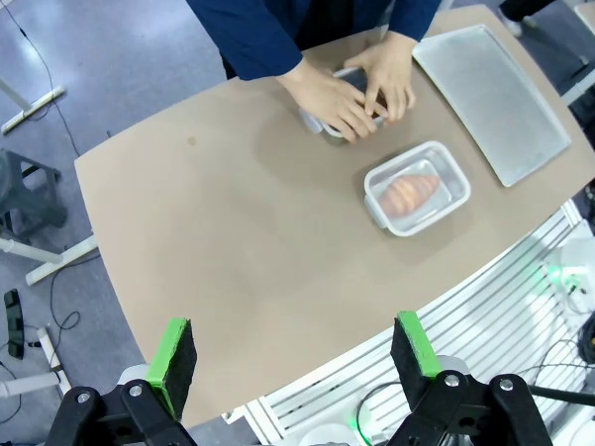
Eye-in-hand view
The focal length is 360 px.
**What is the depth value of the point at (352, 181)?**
0.68 m

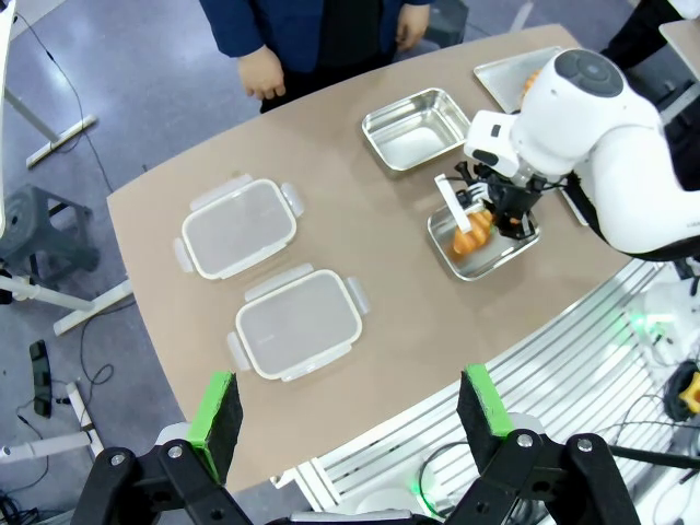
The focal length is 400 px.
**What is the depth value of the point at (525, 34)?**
0.81 m

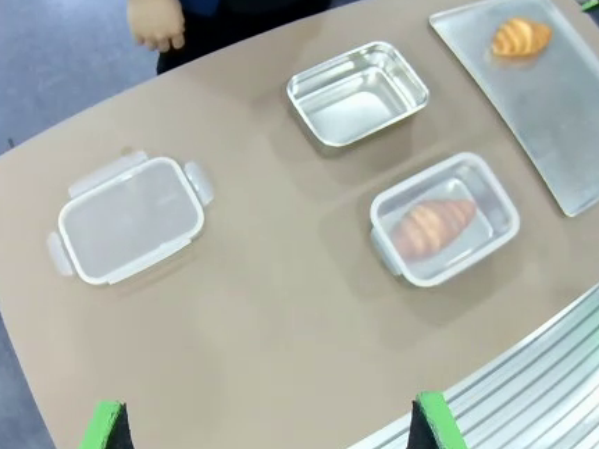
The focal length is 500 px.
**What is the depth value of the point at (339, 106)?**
0.74 m

